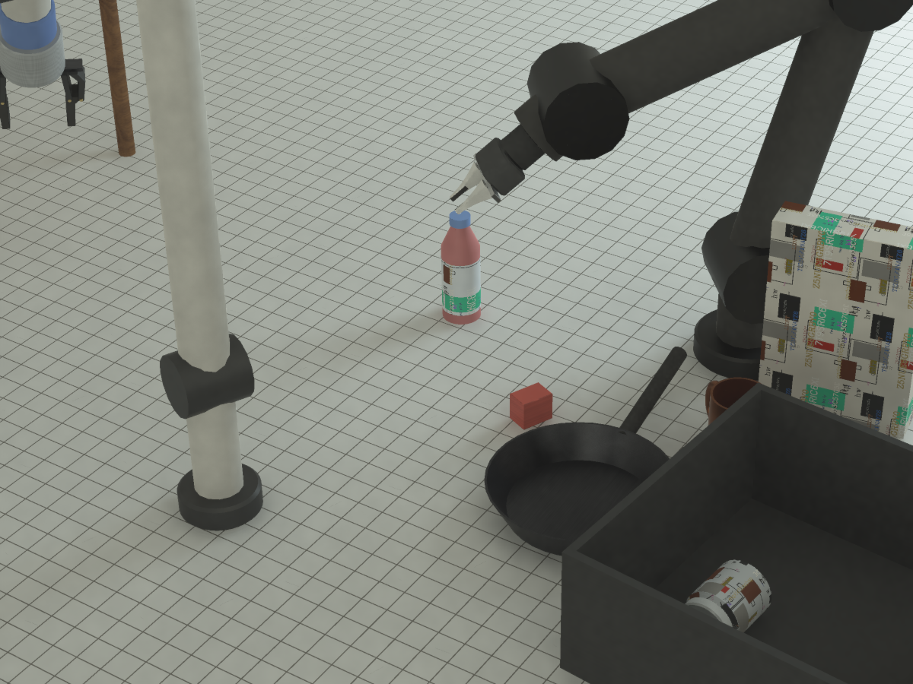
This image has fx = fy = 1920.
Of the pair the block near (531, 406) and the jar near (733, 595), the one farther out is the block.
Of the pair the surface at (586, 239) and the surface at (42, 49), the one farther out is the surface at (586, 239).
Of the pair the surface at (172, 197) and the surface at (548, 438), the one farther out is the surface at (548, 438).
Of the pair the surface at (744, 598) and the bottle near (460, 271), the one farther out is the bottle near (460, 271).
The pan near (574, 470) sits 8 ft from the camera.
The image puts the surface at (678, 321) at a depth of 9 ft.
